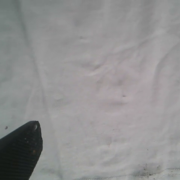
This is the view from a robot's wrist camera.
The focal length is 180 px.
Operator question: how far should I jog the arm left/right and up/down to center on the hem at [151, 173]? 0.048 m to the right, then 0.114 m down
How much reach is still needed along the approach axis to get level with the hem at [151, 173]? 0.080 m
